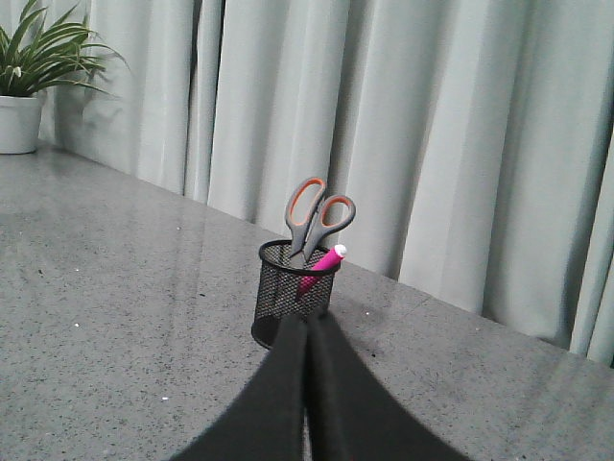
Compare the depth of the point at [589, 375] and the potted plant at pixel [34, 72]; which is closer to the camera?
point at [589, 375]
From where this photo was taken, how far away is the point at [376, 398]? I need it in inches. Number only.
3.0
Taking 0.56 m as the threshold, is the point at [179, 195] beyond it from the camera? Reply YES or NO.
YES
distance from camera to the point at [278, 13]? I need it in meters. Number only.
0.802
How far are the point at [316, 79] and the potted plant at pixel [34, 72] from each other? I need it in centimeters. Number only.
71.8
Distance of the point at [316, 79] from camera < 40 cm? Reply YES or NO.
NO
